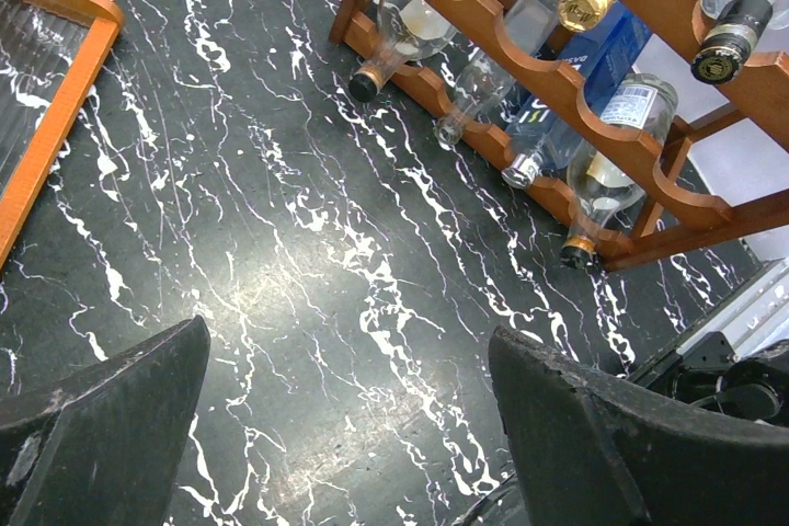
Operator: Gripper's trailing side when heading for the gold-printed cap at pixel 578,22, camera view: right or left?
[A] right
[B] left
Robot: B
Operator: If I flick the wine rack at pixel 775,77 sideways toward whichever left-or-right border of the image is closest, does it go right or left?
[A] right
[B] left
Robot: A
